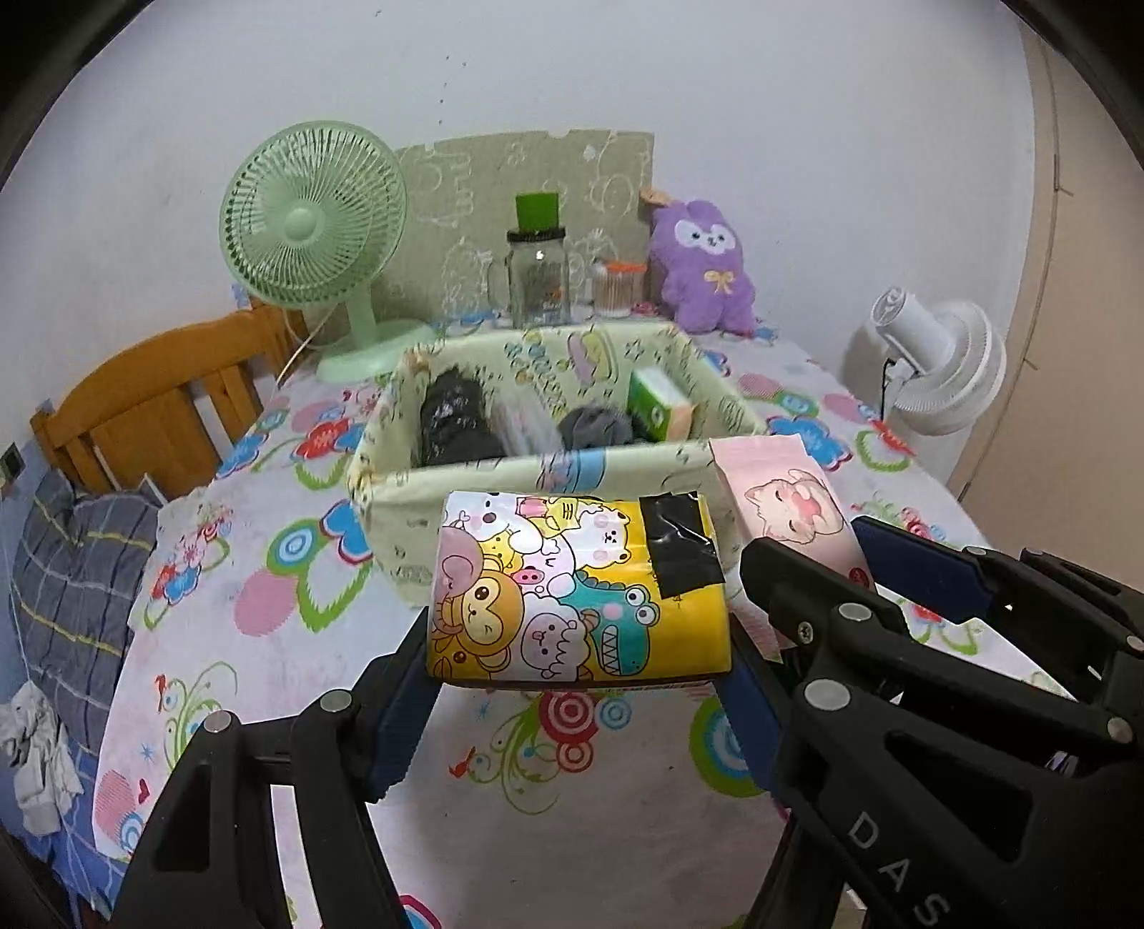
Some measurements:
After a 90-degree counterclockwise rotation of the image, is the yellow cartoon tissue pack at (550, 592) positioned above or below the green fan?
above
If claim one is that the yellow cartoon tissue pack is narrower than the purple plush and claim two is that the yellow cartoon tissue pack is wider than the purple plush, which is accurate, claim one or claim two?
claim one
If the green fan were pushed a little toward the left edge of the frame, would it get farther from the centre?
yes
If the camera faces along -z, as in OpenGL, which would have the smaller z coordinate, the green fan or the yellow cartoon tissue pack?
the green fan
